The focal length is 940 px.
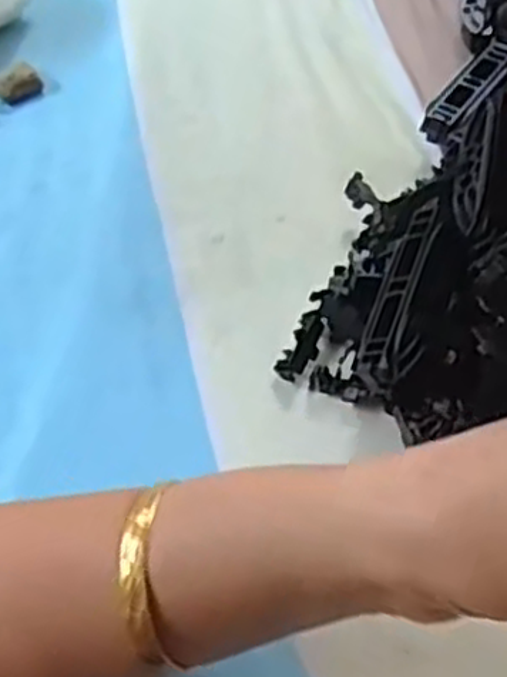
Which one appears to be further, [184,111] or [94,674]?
[184,111]

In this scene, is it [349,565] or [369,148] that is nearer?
[349,565]

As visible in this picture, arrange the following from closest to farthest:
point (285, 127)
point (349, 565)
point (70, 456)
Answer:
point (349, 565) < point (70, 456) < point (285, 127)

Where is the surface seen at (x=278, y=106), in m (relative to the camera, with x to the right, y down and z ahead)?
(0.013, -0.119, 0.476)

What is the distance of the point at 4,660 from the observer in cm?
27.3

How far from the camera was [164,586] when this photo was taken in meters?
0.252

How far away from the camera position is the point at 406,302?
0.345 meters

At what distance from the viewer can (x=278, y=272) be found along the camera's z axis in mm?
410

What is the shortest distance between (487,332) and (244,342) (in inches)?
3.97

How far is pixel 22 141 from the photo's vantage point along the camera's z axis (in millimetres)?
481

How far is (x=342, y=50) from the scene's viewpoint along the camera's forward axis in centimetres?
49.9

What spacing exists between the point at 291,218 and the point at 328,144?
5.1 cm

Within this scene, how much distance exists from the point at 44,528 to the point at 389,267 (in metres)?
0.164

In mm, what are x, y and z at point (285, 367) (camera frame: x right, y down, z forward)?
(13, 11, 375)

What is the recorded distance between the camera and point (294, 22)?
518mm

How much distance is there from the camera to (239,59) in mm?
499

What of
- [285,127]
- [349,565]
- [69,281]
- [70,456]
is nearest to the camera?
[349,565]

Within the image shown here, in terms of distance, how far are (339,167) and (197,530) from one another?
24.3 cm

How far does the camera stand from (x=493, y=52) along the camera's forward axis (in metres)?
0.465

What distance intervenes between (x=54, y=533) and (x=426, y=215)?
0.607ft

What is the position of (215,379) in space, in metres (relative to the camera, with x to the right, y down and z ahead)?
(-0.015, 0.017, 0.379)

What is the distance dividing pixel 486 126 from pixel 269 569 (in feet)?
0.724

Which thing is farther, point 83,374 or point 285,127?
point 285,127
